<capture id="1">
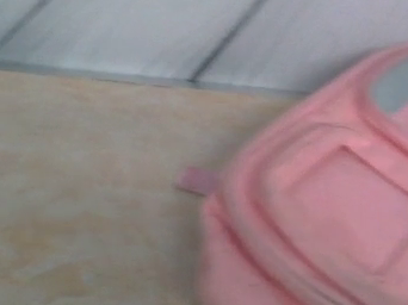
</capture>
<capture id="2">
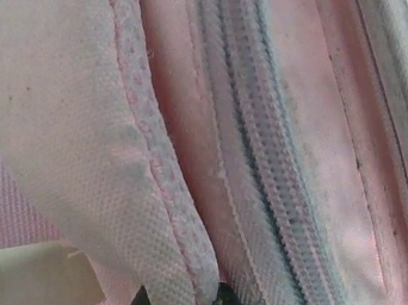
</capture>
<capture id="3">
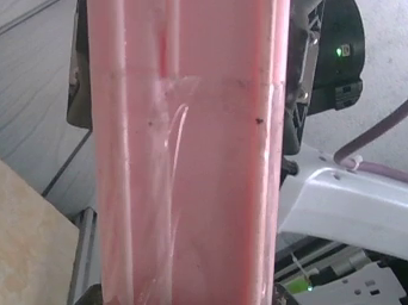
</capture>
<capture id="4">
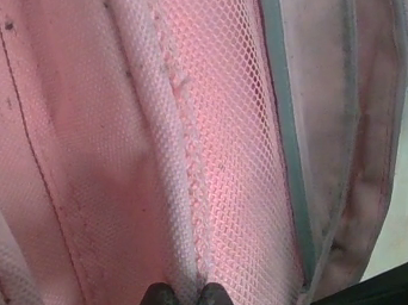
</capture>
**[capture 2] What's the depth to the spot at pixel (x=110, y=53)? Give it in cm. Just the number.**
11.0

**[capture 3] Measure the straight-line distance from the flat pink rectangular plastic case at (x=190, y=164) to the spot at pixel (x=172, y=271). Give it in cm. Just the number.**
1.9

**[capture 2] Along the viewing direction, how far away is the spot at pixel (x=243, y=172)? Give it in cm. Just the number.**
12.7

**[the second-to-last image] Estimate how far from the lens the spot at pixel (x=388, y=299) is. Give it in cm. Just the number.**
38.9

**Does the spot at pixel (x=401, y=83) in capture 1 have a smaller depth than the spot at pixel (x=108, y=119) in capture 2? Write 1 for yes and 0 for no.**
0

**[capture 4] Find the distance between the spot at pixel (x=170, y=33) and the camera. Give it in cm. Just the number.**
9.9

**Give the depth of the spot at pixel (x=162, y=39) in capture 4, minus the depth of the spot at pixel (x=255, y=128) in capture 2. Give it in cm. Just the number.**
-3.3

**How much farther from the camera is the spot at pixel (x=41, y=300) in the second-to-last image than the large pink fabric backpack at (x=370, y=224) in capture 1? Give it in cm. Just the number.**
21.5

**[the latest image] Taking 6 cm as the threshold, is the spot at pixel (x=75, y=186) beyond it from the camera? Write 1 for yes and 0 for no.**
1

